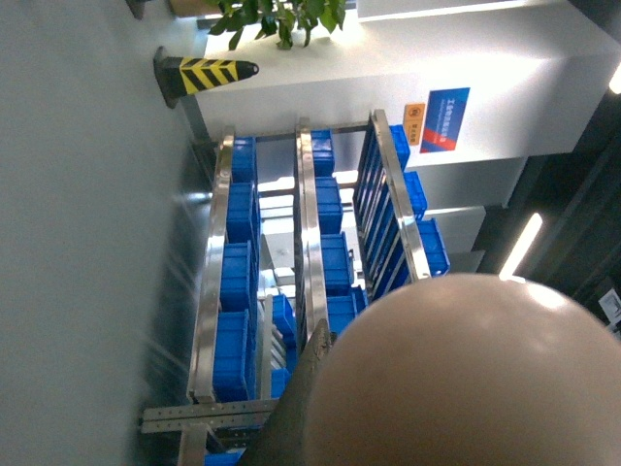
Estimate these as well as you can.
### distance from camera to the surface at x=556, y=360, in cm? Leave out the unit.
6.7

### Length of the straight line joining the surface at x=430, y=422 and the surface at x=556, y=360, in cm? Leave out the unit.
2.5

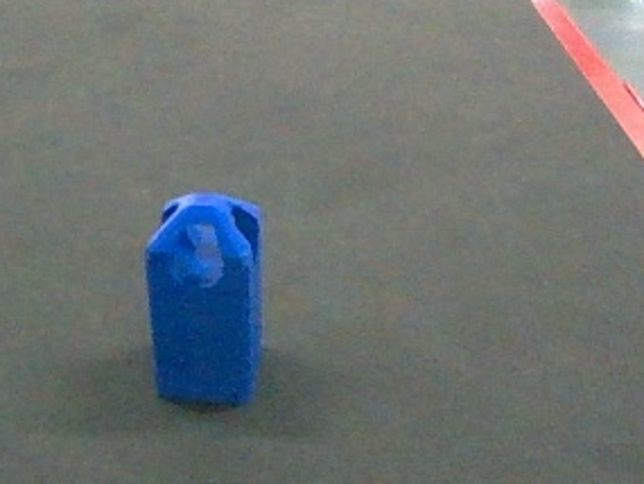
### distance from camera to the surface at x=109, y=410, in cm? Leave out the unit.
41.1

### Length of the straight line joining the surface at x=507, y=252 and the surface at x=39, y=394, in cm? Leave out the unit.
29.0

